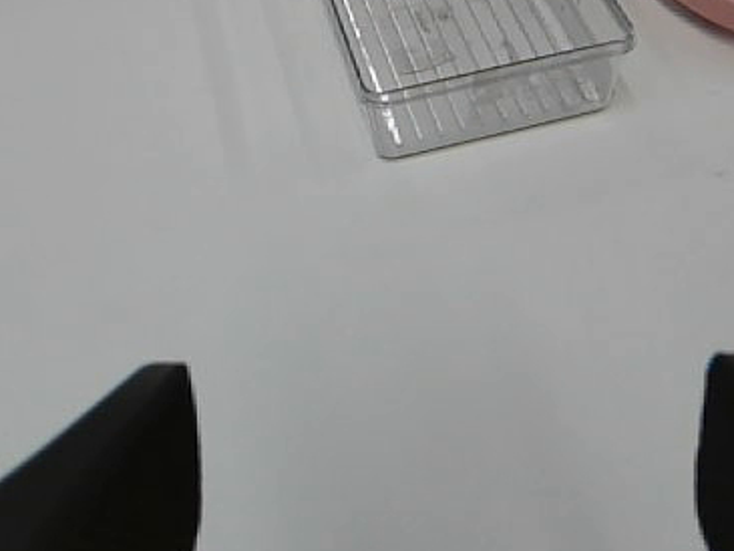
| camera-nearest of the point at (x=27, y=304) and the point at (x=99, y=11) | the point at (x=27, y=304) |
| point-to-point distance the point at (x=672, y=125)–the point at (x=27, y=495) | 44 cm |
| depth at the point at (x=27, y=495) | 9 cm |
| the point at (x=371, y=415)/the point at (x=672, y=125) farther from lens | the point at (x=672, y=125) |
